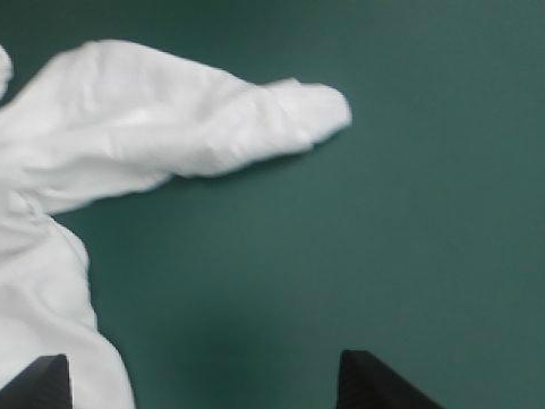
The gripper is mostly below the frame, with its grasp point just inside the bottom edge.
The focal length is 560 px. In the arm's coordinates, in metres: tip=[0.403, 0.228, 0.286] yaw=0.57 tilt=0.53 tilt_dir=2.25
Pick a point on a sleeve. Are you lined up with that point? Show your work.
Sleeve: at (116, 118)
Where the gripper would land: (211, 359)
Error right in the picture: about -0.060 m
Error up in the picture: about 0.142 m
Picture right, in the arm's axes = (cos(yaw), sin(yaw)) = (cos(0.57), sin(0.57)) = (0.842, 0.540)
Picture up, in the arm's axes = (-sin(yaw), cos(yaw)) = (-0.540, 0.842)
Move = error right * picture right + error up * picture up = -0.060 * (0.842, 0.540) + 0.142 * (-0.540, 0.842) = (-0.127, 0.087) m
Goal = tip + move = (0.403, 0.228) + (-0.127, 0.087) = (0.276, 0.315) m
Length of the move = sqrt((-0.127)^2 + 0.087^2) = 0.154 m
Lined up (within 0.02 m)? 0.154 >= 0.02, so no
